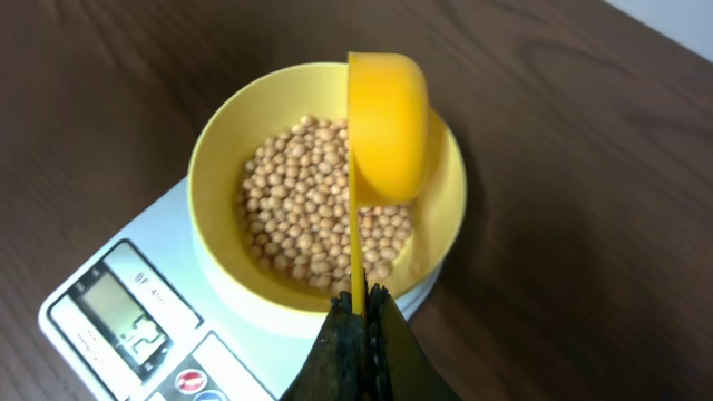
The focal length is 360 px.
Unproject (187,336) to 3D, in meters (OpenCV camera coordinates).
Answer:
(-0.085, 0.071, 0.185)

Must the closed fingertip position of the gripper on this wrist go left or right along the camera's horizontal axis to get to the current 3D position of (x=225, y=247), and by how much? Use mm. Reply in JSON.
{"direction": "left", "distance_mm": 55}

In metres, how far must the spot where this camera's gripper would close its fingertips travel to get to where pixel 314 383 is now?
0.033

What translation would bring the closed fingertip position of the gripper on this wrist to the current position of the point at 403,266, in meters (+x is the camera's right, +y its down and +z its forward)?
(0.025, -0.002, 0.079)

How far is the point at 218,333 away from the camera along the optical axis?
0.608 feet

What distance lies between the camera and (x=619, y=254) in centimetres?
24.3

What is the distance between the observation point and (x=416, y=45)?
0.298 m

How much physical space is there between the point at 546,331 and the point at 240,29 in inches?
12.26

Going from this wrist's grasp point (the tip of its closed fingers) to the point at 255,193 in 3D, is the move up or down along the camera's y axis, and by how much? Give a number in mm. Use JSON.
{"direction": "up", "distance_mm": 37}

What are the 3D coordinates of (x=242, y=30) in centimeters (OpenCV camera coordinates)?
(-8.9, -13.6, 29.1)

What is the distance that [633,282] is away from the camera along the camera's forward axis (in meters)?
0.237

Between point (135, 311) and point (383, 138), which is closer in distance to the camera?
point (383, 138)

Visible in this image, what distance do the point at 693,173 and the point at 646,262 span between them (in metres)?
0.092

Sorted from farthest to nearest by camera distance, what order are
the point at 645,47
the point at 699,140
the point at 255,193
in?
the point at 645,47, the point at 699,140, the point at 255,193

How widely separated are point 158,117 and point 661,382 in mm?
366

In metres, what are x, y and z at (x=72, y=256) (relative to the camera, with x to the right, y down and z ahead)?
(-0.169, 0.035, 0.216)

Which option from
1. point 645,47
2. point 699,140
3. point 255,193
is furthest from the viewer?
point 645,47

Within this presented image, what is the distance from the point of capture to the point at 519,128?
275mm

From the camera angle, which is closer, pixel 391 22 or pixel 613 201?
pixel 613 201

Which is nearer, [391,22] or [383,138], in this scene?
[383,138]

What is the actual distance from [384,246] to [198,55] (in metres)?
0.213

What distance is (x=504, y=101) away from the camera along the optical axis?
0.283m

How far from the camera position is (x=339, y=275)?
17.7 cm

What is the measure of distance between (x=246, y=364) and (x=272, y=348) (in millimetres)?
15

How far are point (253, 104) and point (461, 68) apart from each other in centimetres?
19.0

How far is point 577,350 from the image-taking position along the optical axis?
21.8 centimetres

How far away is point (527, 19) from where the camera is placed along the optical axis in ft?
1.048
